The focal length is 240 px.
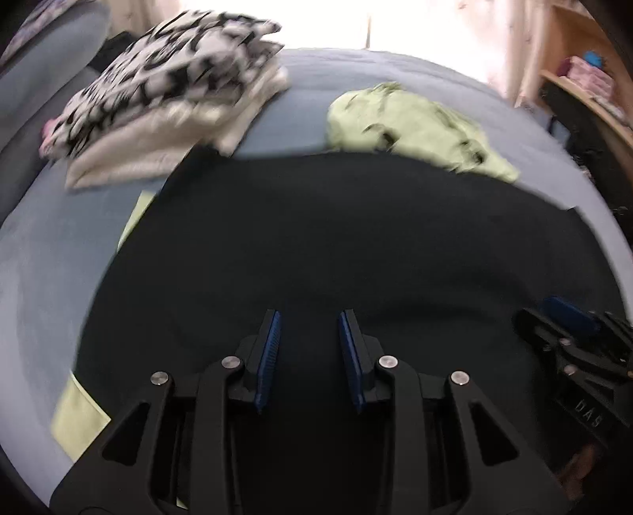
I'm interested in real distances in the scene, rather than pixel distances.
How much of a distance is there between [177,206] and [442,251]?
0.628ft

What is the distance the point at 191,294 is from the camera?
126mm

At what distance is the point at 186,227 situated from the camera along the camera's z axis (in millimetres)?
155

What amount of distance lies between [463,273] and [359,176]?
0.11 m

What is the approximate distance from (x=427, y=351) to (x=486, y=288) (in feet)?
0.20

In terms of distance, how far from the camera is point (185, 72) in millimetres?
156

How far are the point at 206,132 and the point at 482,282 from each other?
0.27 m

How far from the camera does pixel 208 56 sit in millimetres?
153

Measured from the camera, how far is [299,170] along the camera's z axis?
7.41 inches

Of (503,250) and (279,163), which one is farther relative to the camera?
(279,163)

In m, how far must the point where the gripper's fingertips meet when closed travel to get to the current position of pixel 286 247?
0.04

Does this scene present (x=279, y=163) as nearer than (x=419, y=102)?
Yes

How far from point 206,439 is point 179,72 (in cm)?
25.5

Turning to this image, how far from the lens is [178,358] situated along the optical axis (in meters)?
0.10

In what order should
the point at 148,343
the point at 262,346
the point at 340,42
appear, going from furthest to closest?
the point at 340,42 → the point at 148,343 → the point at 262,346

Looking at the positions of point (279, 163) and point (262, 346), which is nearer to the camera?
point (262, 346)

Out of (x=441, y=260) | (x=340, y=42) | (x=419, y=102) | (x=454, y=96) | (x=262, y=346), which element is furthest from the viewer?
(x=340, y=42)

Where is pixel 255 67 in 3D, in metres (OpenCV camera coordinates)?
(-0.066, -0.217, 0.226)

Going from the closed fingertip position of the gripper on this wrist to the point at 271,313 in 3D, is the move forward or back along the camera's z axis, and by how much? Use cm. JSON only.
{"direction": "back", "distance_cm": 2.4}

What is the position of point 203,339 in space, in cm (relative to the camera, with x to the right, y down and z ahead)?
(-5.5, 4.6, 11.1)

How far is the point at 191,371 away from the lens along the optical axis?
0.326 feet

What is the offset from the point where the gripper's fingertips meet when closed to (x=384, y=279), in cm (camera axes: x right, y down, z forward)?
(4.1, -1.8, 0.0)

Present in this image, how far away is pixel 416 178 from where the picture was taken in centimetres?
18.1

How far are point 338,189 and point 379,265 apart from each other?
0.218 feet

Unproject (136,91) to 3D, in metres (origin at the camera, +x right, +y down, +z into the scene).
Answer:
(-0.170, -0.155, 0.153)

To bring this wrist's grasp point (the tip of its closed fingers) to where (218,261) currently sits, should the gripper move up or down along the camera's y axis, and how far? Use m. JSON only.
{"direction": "up", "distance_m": 0.028}

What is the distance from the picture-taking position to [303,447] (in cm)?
8.2
